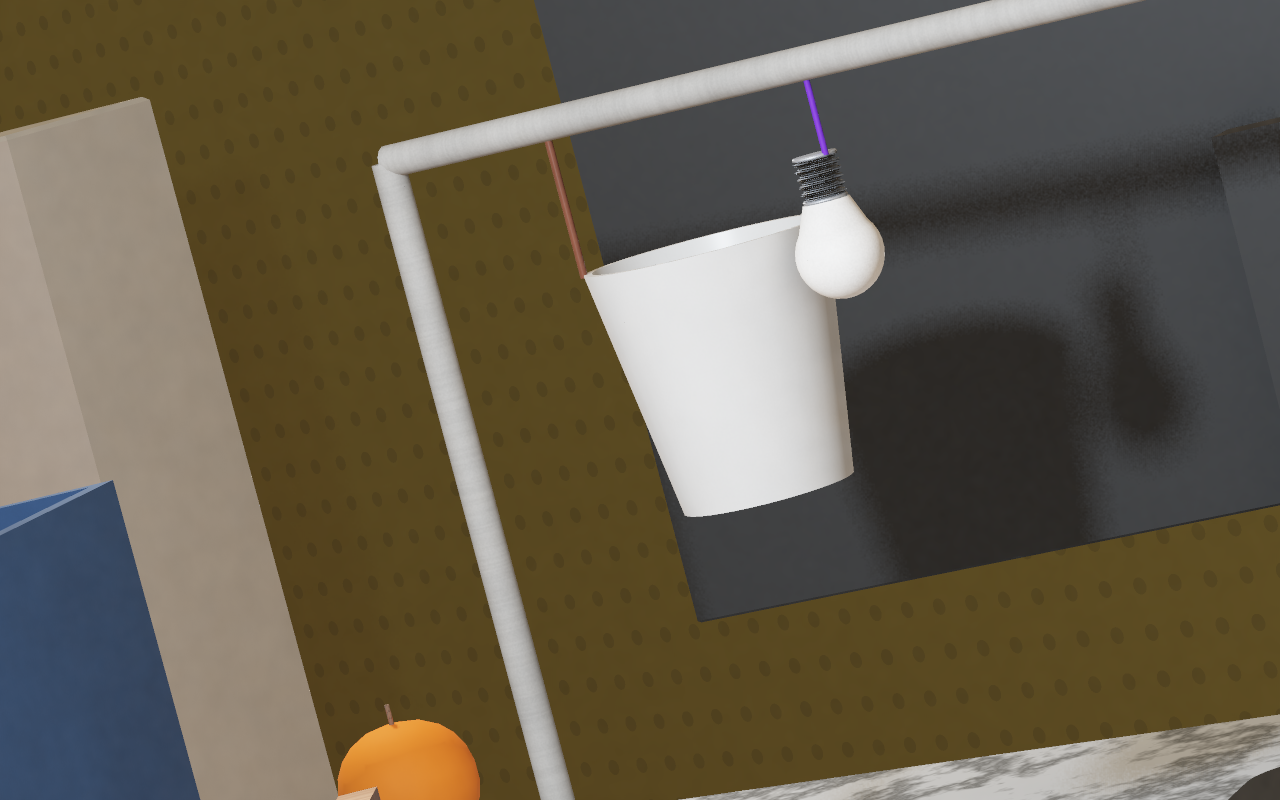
**How long would a straight line from the cup at (731, 366) to the bulb at (834, 233) be in centimetres? A rough figure will do.**
6

**Pixel (1190, 476) is how far from pixel (96, 735) in centimetres? A rough figure will do.**
60

**which one closer to camera, the bulb at (834, 233) or pixel (91, 764)?**
bulb at (834, 233)

